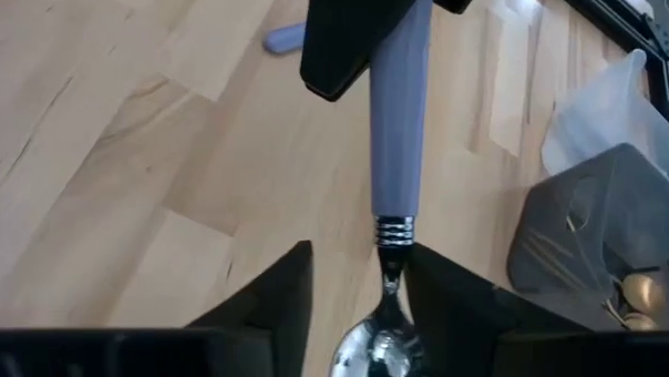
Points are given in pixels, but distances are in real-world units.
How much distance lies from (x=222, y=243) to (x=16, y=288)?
0.098 m

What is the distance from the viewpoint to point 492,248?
31.2 centimetres

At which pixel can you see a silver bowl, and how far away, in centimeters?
(379, 350), 11.4 centimeters

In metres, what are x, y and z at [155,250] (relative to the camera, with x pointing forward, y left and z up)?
(0.199, 0.100, -0.034)

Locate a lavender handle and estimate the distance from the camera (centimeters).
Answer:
(400,122), 10.6 centimeters

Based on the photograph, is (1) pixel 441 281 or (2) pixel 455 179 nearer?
(1) pixel 441 281

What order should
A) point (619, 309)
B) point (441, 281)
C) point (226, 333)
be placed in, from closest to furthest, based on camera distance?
point (226, 333) → point (441, 281) → point (619, 309)

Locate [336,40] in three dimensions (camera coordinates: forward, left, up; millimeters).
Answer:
(98, 0, 40)

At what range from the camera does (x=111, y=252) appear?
0.189m

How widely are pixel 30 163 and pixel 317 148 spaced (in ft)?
0.552

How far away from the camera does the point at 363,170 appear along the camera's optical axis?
0.277 metres

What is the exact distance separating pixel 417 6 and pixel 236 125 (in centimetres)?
17.5

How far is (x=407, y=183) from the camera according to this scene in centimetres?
10.8

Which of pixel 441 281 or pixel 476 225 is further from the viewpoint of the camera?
pixel 476 225

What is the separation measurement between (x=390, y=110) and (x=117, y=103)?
184 mm

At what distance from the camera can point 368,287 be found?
0.249 metres

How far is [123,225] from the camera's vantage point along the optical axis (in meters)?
0.196

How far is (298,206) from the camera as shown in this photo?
245 millimetres

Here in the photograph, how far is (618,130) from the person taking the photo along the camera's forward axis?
0.374 metres
